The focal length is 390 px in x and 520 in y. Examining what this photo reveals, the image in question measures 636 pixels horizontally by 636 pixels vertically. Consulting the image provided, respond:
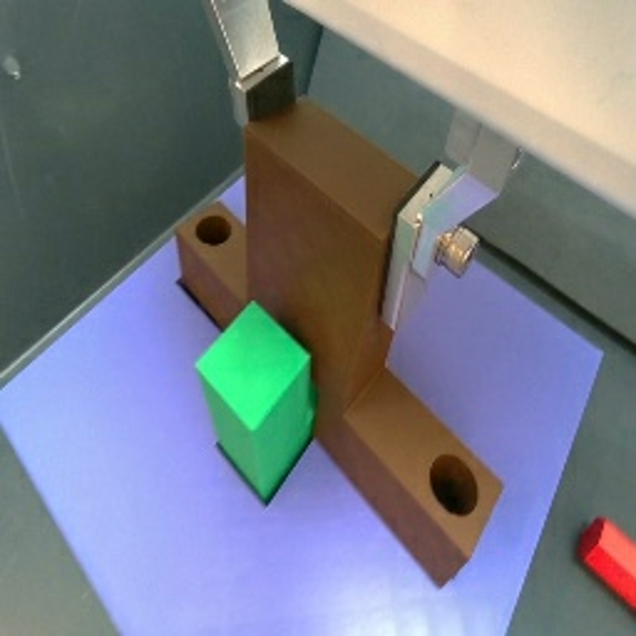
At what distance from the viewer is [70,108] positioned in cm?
24.5

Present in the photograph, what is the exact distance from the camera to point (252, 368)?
0.140 metres

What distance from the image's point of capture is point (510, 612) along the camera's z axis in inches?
6.11

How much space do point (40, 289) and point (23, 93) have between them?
0.303 ft

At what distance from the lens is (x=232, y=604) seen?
0.154 m

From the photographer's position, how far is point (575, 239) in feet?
0.940

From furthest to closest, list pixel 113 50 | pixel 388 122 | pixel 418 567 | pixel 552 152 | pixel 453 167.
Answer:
pixel 388 122, pixel 453 167, pixel 113 50, pixel 418 567, pixel 552 152

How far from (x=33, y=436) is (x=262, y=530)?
0.115 m

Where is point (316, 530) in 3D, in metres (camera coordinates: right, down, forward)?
(0.003, 0.069, 0.168)

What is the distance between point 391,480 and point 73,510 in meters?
0.137

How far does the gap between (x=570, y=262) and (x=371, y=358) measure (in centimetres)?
22.3

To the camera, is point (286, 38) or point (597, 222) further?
point (286, 38)

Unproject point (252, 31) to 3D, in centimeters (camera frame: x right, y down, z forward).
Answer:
(-1.9, -6.9, 12.4)

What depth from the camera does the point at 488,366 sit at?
20.7cm

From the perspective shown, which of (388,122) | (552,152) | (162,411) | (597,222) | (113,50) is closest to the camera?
(552,152)

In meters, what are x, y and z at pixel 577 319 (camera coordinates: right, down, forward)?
(0.203, 0.001, 0.292)

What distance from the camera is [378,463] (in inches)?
6.00

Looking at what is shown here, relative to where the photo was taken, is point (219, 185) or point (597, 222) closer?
point (597, 222)

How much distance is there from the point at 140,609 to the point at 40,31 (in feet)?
0.793

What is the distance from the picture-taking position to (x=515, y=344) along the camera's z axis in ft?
0.701

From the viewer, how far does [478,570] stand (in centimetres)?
16.2

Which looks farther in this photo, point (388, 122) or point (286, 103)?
point (388, 122)

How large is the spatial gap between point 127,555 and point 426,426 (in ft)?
0.430
